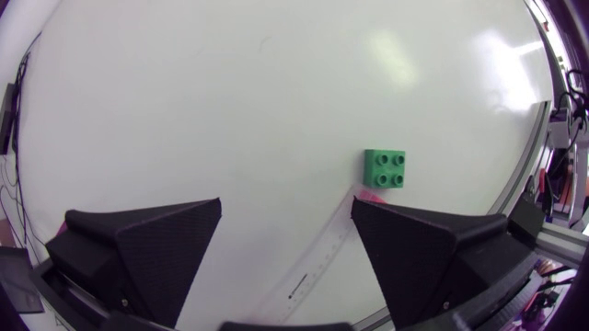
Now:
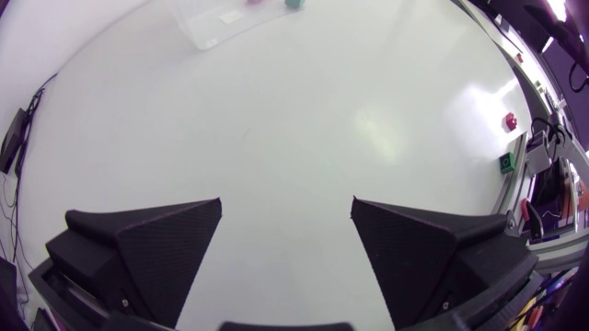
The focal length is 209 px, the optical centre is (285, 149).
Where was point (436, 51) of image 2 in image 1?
out of view
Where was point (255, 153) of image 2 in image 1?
[276, 65]
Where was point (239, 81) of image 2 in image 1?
out of view
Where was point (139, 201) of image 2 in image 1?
[135, 139]
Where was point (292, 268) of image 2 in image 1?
[321, 207]
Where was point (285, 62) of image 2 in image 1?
out of view
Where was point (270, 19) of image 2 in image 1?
out of view
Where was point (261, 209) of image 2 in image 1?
[285, 134]
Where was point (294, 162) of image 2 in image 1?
[325, 77]
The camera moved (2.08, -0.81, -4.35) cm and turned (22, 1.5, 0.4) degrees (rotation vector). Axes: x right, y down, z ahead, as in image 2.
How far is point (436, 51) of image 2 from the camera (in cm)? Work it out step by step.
In image 1: out of view, so can't triangulate
Depth by eye ≈ 32.9 cm
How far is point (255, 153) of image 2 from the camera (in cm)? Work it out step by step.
In image 1: (276, 65)
Lens distortion: too large to triangulate
Depth by eye ≈ 23.2 cm
